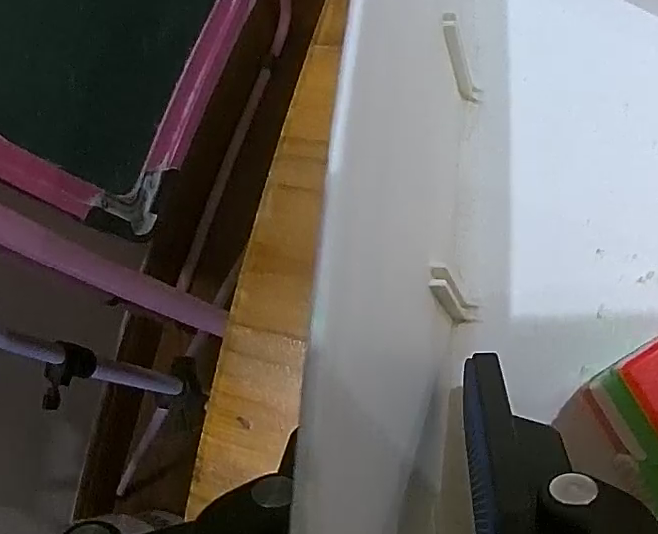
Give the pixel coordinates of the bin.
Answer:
(326, 248)

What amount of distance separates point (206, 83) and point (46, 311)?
0.474 meters

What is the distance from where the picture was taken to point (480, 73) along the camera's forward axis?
158mm

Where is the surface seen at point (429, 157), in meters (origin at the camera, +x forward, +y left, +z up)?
(0.116, -0.019, 0.021)

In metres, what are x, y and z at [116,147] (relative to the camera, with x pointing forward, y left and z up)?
(0.339, 0.126, 0.067)

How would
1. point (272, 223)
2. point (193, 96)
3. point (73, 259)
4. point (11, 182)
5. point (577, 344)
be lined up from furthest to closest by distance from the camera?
point (193, 96) → point (73, 259) → point (11, 182) → point (272, 223) → point (577, 344)

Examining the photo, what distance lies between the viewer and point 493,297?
0.469 ft

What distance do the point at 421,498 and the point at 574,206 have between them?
0.081 metres

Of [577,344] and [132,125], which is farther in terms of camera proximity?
[132,125]

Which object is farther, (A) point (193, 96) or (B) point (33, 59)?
(A) point (193, 96)

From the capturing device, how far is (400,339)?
0.316ft

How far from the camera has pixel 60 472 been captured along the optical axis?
30.08 inches

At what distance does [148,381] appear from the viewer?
56.4cm

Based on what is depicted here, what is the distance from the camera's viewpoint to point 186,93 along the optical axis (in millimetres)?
368

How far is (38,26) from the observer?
288 millimetres

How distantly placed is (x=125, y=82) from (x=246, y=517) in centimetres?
31.0

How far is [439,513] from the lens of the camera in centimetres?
12.3

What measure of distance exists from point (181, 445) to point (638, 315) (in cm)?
79.0
